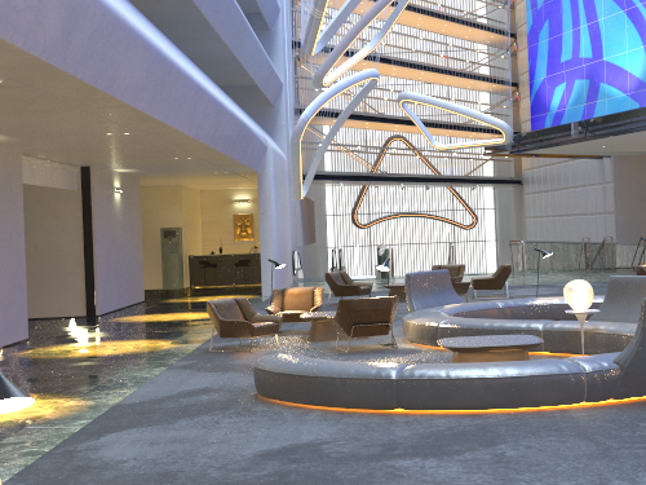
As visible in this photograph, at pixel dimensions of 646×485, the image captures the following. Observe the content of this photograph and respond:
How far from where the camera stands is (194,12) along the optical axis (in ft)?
84.4

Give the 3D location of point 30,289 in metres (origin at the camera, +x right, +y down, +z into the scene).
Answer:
(-6.65, 1.05, 26.63)

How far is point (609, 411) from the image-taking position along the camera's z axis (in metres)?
10.2

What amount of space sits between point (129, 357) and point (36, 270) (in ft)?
33.6

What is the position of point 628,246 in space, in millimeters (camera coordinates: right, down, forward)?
(11682, 154, 43166)

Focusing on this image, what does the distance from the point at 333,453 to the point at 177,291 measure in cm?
2821

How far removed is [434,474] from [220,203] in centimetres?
3573

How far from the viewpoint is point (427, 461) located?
850 centimetres

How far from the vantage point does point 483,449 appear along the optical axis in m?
8.82

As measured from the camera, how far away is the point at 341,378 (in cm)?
1094

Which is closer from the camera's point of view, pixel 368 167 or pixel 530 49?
pixel 530 49

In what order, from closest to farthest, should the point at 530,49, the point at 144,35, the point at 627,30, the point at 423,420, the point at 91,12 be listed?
1. the point at 423,420
2. the point at 91,12
3. the point at 144,35
4. the point at 627,30
5. the point at 530,49

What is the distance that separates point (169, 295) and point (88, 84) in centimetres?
2217

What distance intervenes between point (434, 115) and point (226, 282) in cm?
1767

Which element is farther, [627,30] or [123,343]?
[627,30]

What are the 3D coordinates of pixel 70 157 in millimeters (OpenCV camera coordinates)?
(-5132, -1743, 23685)

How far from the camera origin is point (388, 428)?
9.95m

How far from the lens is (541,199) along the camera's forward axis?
5602 centimetres

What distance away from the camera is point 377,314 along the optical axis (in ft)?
53.6

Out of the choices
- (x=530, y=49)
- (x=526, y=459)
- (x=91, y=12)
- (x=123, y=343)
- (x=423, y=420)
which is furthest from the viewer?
(x=530, y=49)

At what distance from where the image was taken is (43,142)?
20049 millimetres

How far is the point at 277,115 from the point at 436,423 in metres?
29.5

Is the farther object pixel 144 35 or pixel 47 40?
pixel 144 35
